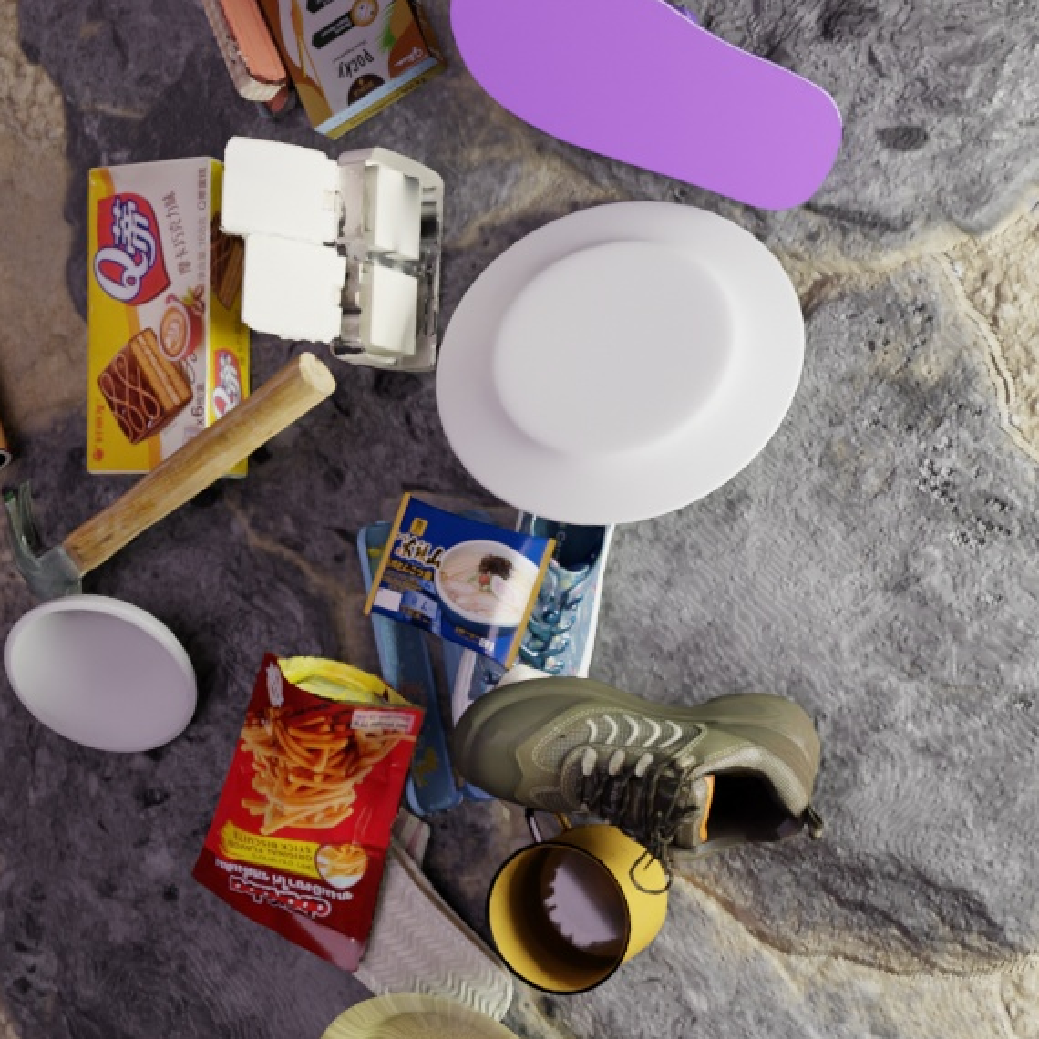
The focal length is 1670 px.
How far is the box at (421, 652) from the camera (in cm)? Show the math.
Edges: (388, 521), (442, 812)
Actual size ≈ 20.7 cm
Size in the image = √((442 - 388)² + (812 - 521)²) = 296 px
Depth = focal length · actual size / size in the image = 1670 · 20.7 / 296 = 116.8 cm
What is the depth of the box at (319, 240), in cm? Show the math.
Edges: (369, 148), (369, 367)
Actual size ≈ 14.8 cm
Size in the image = 367 - 148 = 219 px
Depth = focal length · actual size / size in the image = 1670 · 14.8 / 219 = 112.9 cm
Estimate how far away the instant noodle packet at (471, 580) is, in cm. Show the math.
Edges: (385, 544), (537, 596)
Actual size ≈ 10.6 cm
Size in the image = √((537 - 385)² + (596 - 544)²) = 161 px
Depth = focal length · actual size / size in the image = 1670 · 10.6 / 161 = 110.0 cm
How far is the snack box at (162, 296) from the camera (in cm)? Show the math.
Edges: (144, 162), (144, 475)
Actual size ≈ 23.5 cm
Size in the image = 475 - 162 = 313 px
Depth = focal length · actual size / size in the image = 1670 · 23.5 / 313 = 125.4 cm
